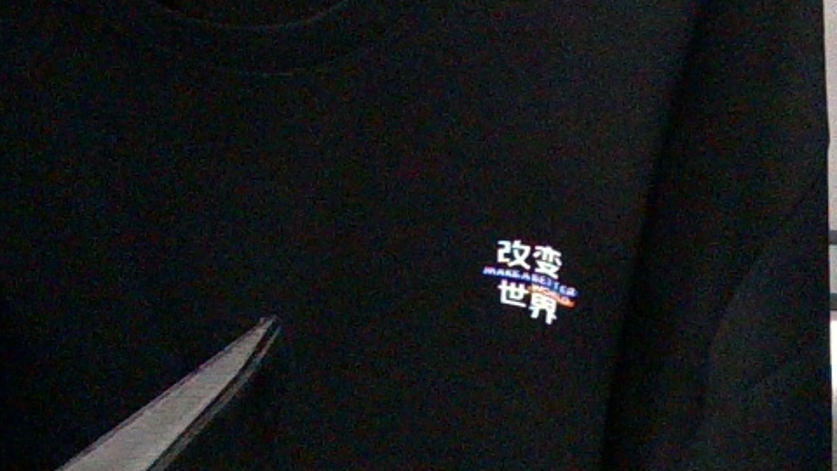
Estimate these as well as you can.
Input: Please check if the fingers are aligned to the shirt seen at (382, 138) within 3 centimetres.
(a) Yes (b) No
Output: b
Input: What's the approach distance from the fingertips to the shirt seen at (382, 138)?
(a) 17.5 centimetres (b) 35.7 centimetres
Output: a
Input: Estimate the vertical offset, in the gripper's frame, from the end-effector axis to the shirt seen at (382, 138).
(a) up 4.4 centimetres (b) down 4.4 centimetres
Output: b
